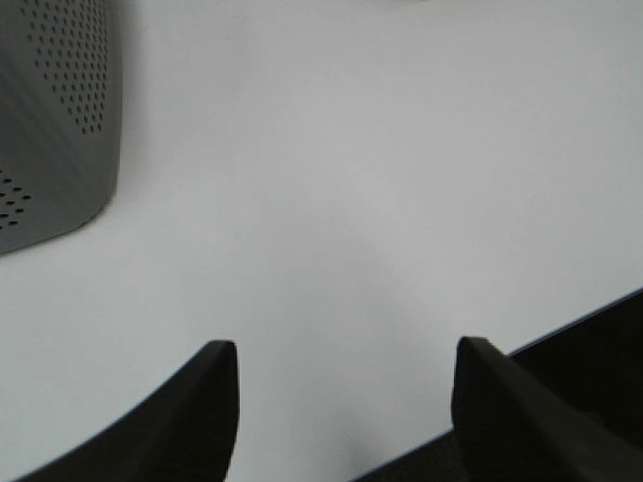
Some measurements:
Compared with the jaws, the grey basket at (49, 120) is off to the left.
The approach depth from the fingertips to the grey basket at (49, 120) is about 23.0 centimeters.
